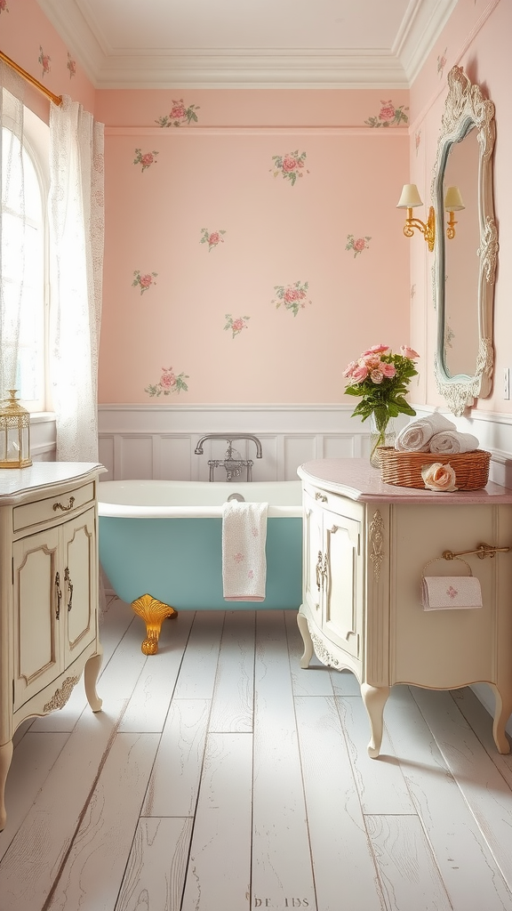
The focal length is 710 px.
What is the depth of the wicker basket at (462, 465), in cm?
222.3
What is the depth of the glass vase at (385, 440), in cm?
269.9
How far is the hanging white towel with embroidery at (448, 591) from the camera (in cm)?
206.4
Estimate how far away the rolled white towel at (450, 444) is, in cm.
223.8
